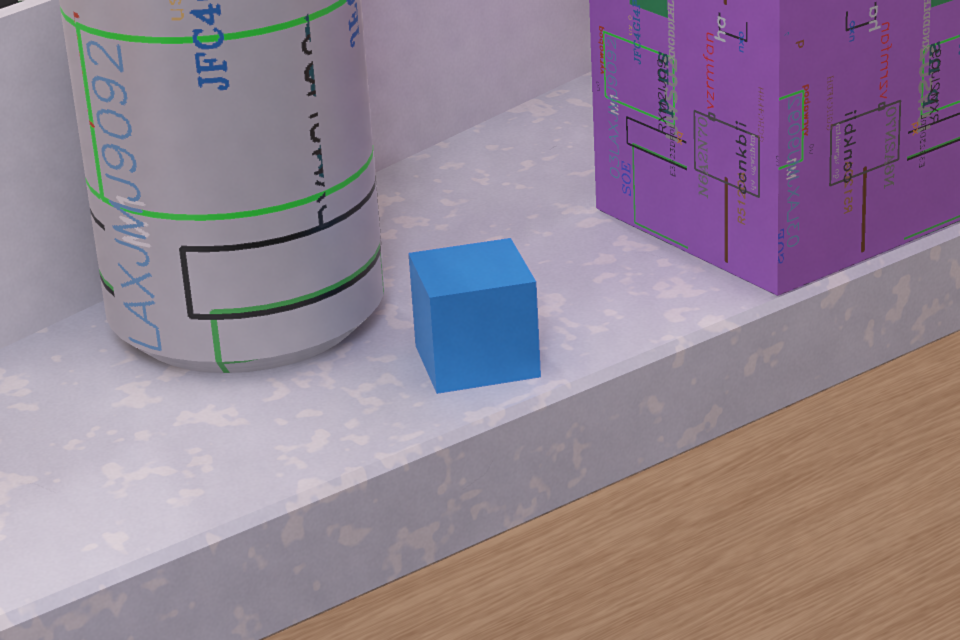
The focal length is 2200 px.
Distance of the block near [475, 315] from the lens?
Maybe 18.3 inches.
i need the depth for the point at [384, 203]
22.1 inches from the camera.
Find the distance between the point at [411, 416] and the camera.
The point at [411, 416] sits about 18.2 inches away.
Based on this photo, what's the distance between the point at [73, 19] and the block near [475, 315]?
Looks like 4.1 inches.
